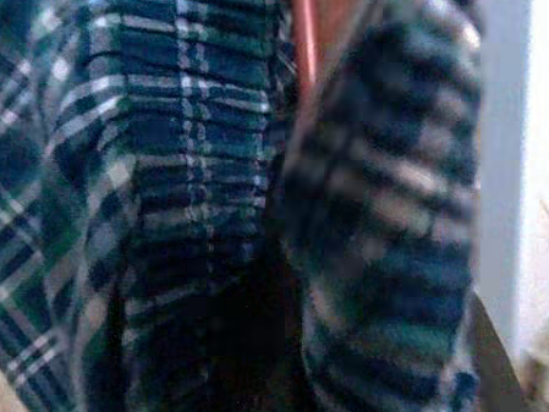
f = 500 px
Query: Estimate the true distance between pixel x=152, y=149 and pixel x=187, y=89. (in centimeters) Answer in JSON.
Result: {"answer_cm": 1.0}
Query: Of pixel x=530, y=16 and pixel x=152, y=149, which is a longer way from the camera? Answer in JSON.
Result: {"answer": "pixel x=530, y=16"}
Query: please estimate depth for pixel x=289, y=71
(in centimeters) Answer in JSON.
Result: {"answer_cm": 7.5}
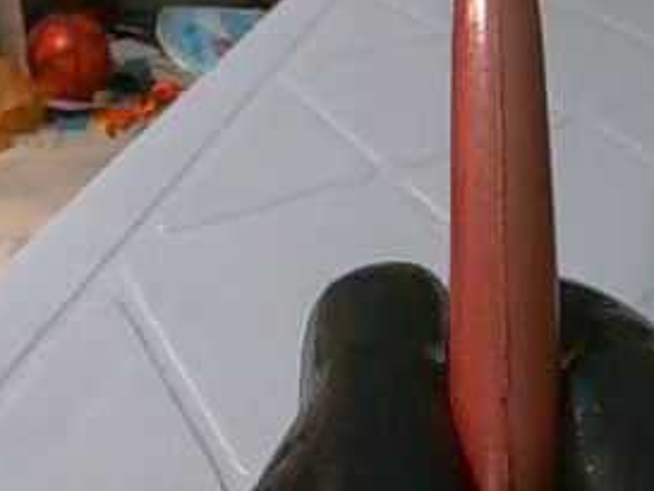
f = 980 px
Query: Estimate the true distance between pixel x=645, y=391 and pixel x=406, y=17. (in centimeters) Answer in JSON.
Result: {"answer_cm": 48.7}
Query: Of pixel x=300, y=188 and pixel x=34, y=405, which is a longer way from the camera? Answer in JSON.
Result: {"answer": "pixel x=300, y=188"}
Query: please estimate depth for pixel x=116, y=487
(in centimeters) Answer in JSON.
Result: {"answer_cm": 22.3}
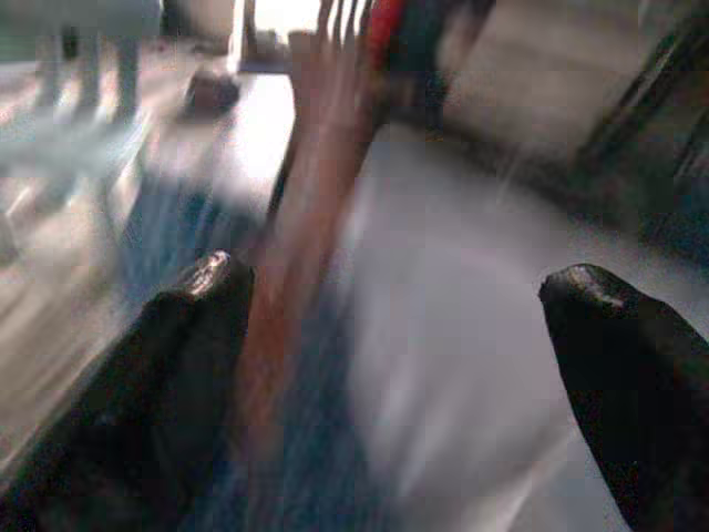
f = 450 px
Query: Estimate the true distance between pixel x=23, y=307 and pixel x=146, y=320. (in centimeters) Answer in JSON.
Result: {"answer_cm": 110.2}
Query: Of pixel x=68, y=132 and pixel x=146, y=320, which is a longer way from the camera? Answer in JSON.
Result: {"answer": "pixel x=68, y=132"}
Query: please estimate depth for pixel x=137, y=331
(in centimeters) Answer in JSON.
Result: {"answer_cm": 6.7}
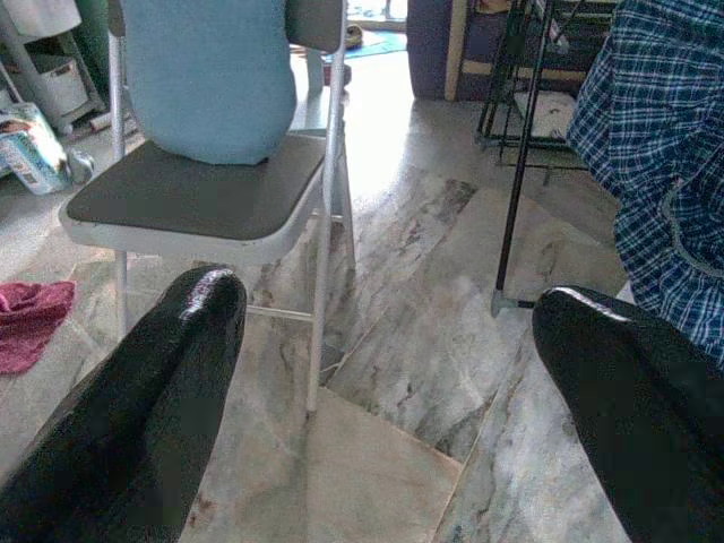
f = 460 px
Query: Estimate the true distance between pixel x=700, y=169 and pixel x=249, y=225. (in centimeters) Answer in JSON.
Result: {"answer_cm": 55.2}
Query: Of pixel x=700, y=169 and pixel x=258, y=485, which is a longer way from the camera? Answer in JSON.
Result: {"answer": "pixel x=258, y=485"}
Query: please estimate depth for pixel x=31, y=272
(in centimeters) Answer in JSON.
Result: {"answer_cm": 115.1}
